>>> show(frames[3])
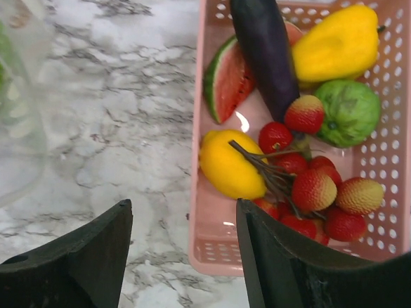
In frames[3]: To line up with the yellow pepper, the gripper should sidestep right.
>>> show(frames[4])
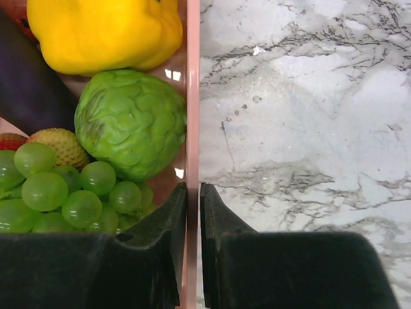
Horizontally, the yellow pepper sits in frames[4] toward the left.
